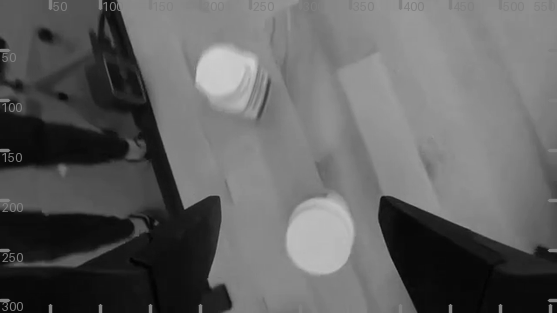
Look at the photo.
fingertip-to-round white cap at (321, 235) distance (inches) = 3
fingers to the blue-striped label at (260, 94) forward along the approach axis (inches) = 7
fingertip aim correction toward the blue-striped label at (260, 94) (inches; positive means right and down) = (-1, -1)
